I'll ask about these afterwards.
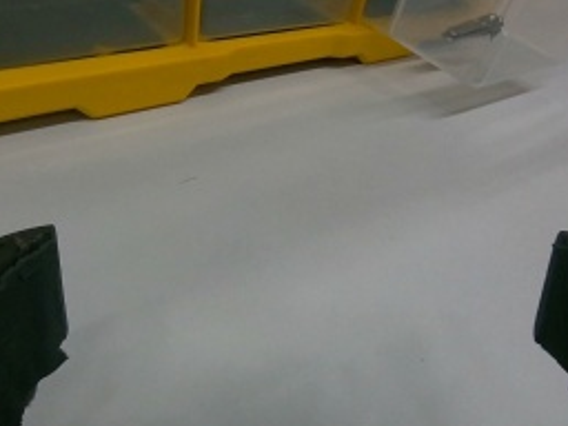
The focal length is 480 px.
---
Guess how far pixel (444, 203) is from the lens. Approximately 23.0cm.
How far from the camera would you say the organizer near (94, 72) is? Approximately 21.6cm.
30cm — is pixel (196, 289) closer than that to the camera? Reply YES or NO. YES.
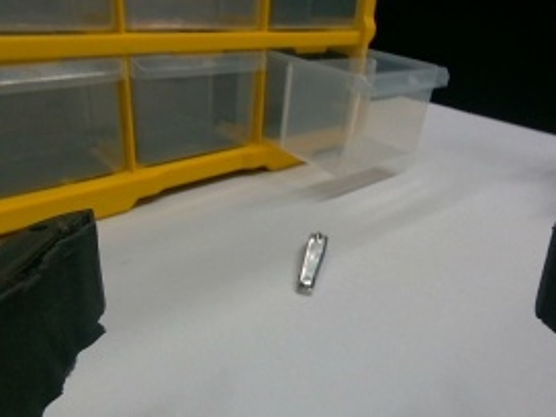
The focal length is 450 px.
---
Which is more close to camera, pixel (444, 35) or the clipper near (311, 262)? The clipper near (311, 262).
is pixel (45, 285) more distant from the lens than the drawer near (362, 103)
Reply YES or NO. NO.
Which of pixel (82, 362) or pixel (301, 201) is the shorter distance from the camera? Pixel (82, 362).
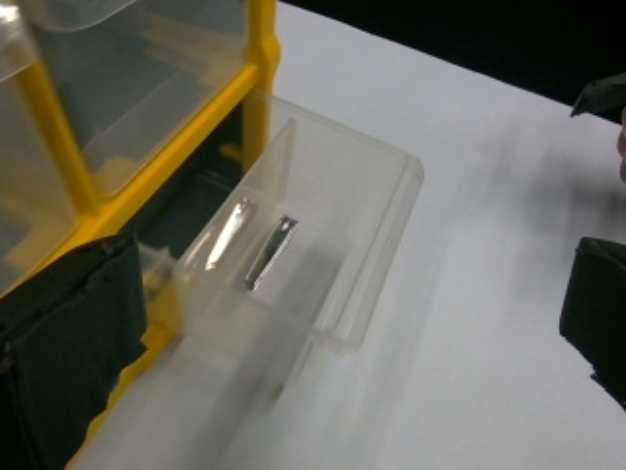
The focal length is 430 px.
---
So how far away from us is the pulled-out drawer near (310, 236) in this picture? Approximately 31.5cm.
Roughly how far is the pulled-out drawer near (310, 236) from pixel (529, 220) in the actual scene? Approximately 18.7cm.
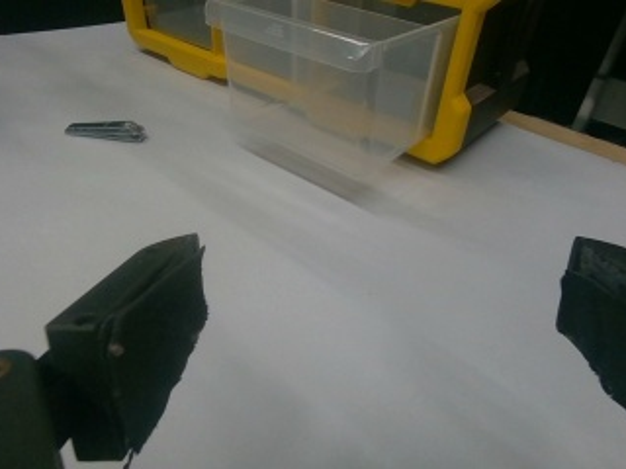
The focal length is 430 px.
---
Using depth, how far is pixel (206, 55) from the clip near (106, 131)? Approximately 14.8cm.
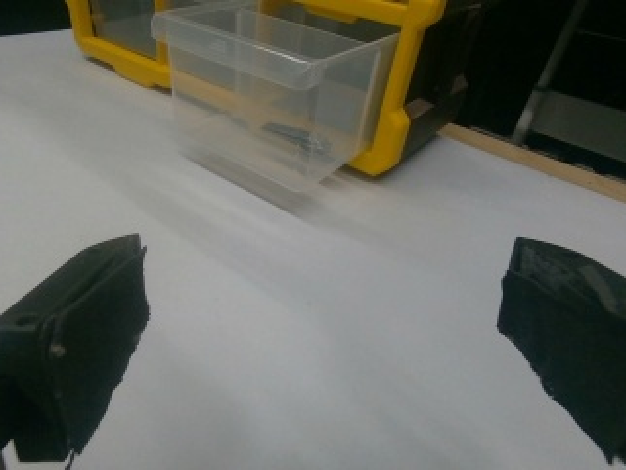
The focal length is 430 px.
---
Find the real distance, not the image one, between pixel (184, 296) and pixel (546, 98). Approximately 159.4cm.
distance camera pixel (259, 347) Approximately 19.0cm.
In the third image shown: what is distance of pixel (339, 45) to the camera Approximately 47.6cm.
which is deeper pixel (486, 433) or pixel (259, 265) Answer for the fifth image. Pixel (259, 265).
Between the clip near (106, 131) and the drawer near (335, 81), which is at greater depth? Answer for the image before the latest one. The clip.
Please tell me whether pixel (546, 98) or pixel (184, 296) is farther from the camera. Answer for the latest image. Pixel (546, 98).
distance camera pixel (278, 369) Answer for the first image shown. Approximately 14.6cm.
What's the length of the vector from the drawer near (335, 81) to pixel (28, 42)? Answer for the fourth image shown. Approximately 44.4cm.
